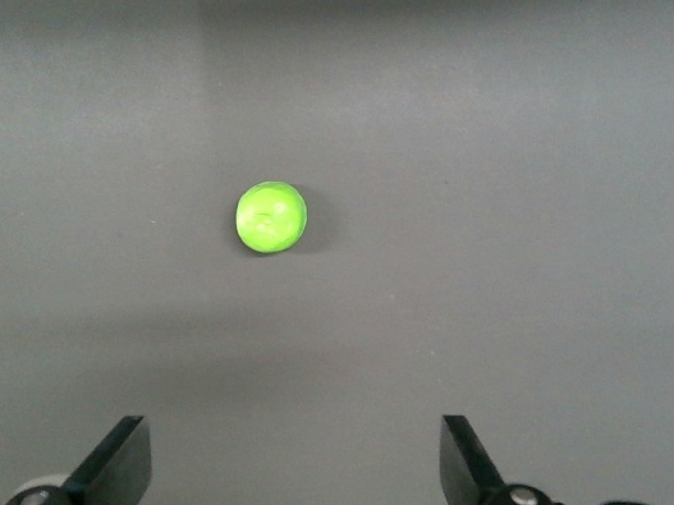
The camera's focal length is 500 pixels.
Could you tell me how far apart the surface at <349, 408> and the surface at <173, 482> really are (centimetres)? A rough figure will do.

25 cm

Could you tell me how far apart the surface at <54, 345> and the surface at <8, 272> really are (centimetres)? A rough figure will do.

10 cm

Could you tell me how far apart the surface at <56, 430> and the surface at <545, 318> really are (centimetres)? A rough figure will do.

62 cm

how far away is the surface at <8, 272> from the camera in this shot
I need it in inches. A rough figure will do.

22 in

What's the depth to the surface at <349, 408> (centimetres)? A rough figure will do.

61 cm

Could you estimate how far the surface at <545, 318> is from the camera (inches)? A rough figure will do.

24 in

